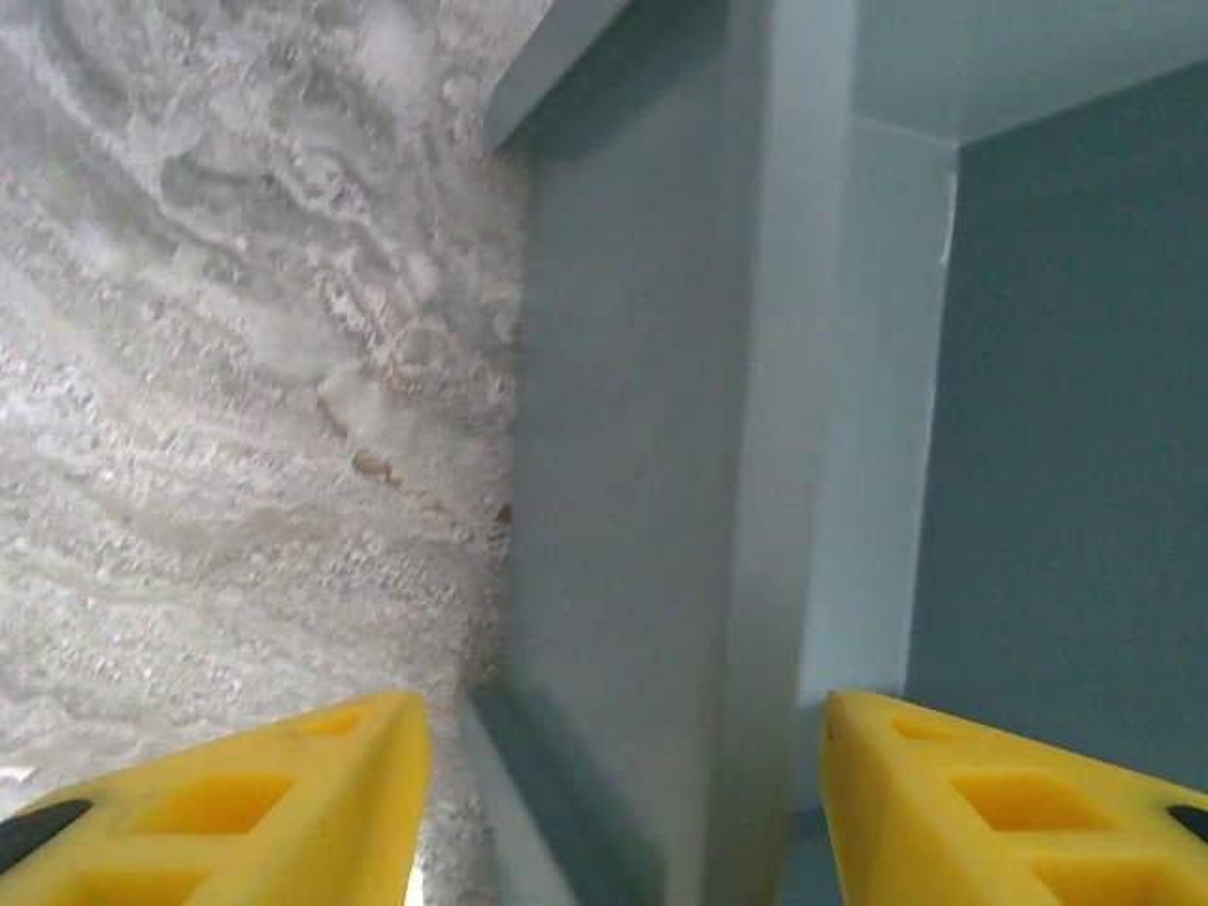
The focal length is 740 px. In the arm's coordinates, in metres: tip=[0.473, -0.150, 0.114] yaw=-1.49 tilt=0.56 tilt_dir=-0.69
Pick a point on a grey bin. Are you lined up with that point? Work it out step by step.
Grey bin: at (861, 423)
Where the gripper would land: (623, 732)
Error right in the image ≈ 0.111 m
Error up in the image ≈ 0.037 m
Image right, in the arm's axes = (cos(yaw), sin(yaw)) = (cos(-1.49), sin(-1.49)) = (0.081, -0.997)
Image up, in the arm's axes = (-sin(yaw), cos(yaw)) = (0.997, 0.081)
Move = error right × image right + error up × image up = 0.111 × (0.081, -0.997) + 0.037 × (0.997, 0.081) = (0.046, -0.108) m
Goal = tip + move = (0.473, -0.150) + (0.046, -0.108) = (0.519, -0.258) m
Length of the move = √(0.046² + (-0.108)²) = 0.117 m
Lined up (within 0.02 m)? 0.117 ≥ 0.02, so no
